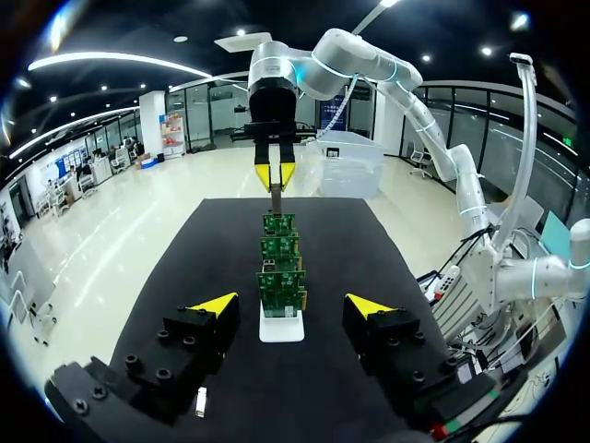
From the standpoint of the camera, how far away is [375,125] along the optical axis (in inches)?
193.94

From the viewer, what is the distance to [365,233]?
1.957 ft

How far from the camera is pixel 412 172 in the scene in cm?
425.8

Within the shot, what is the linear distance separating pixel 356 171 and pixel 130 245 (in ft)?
9.950

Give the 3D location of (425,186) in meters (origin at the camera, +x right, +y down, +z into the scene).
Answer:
(2.854, -0.844, 3.579)

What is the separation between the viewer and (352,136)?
293.6cm

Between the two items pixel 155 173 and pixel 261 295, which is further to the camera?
pixel 155 173

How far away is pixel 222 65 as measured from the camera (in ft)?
11.511

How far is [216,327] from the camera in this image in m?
0.070

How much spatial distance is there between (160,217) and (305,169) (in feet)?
8.049

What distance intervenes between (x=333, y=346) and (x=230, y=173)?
364.9 centimetres

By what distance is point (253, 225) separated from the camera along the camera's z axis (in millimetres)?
617

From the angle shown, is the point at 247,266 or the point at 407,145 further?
the point at 407,145

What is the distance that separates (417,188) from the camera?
340.8 centimetres

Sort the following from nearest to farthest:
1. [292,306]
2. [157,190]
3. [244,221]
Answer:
[292,306] → [244,221] → [157,190]

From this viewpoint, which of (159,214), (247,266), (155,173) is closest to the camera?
(247,266)

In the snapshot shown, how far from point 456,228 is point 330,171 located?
2.121 meters

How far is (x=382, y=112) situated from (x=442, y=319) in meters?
5.679

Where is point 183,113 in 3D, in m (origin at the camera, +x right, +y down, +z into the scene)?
(-3.530, -3.485, 4.558)

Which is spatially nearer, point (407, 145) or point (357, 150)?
point (357, 150)

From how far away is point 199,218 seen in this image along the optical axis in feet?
2.098

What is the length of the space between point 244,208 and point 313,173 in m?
2.241

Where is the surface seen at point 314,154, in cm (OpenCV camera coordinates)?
(25.2, -100.1, 263.6)
